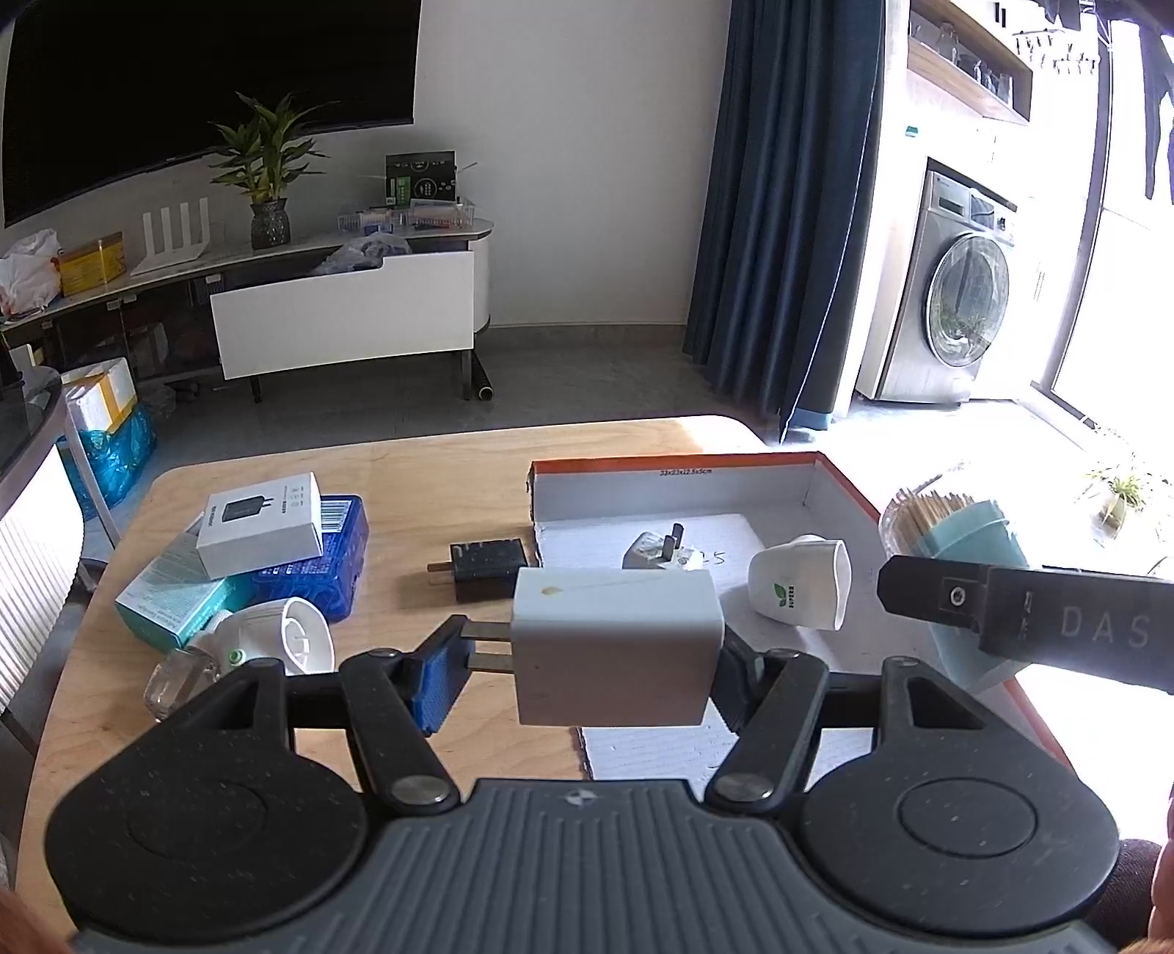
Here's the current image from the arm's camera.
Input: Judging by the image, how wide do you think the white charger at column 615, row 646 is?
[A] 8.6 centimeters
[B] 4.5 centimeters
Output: [B] 4.5 centimeters
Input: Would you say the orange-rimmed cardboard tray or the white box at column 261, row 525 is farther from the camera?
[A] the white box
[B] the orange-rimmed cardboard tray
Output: [B] the orange-rimmed cardboard tray
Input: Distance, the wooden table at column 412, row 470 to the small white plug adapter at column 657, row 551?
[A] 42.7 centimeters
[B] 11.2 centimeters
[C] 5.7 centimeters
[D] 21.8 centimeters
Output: [D] 21.8 centimeters
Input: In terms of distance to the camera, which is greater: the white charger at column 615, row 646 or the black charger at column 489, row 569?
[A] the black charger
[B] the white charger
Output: [A] the black charger
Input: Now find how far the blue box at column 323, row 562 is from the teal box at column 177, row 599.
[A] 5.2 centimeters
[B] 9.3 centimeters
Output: [B] 9.3 centimeters
